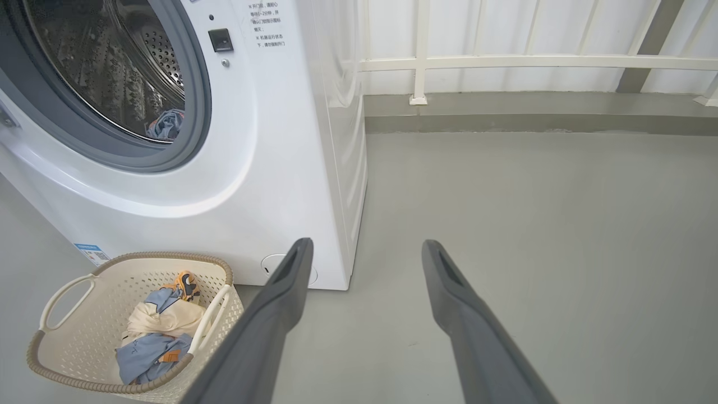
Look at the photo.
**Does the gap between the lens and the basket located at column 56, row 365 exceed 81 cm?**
no

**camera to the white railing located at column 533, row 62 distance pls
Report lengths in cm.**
98.3 cm

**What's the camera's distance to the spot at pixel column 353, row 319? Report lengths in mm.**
534 mm

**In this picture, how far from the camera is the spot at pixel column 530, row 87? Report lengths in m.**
1.131 m

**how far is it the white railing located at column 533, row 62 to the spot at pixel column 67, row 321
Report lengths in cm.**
142.0 cm

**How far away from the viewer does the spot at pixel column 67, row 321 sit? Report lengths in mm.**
423 mm

